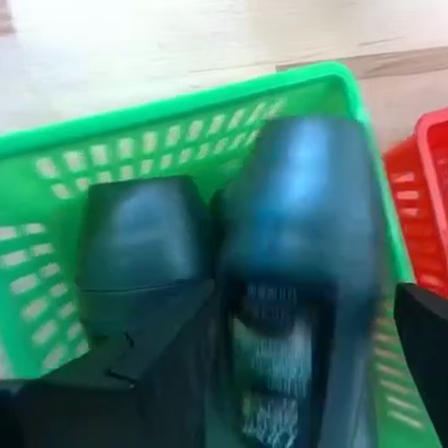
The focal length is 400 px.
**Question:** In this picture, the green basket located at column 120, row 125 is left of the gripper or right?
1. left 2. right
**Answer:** 1

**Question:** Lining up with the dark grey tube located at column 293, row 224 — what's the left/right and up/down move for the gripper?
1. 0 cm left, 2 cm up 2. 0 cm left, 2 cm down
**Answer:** 1

